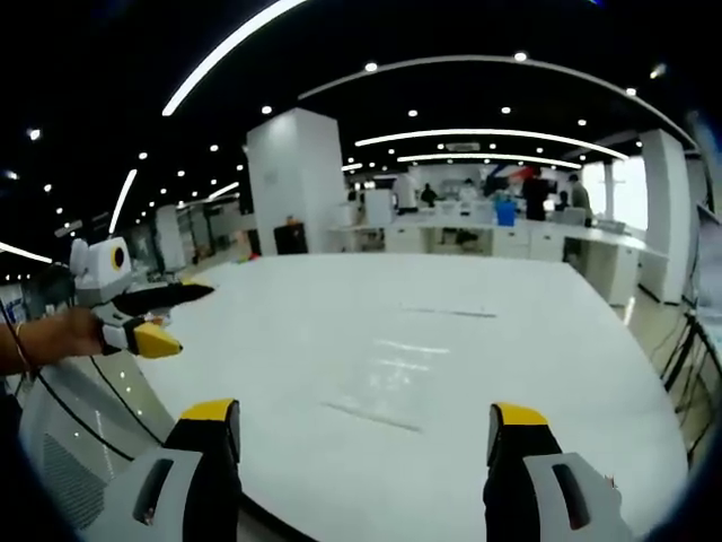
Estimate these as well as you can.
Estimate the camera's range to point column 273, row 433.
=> about 11.5 in
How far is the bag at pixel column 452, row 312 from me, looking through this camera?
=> about 23.6 in
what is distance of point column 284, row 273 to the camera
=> about 44.1 in
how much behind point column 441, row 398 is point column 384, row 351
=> about 5.5 in
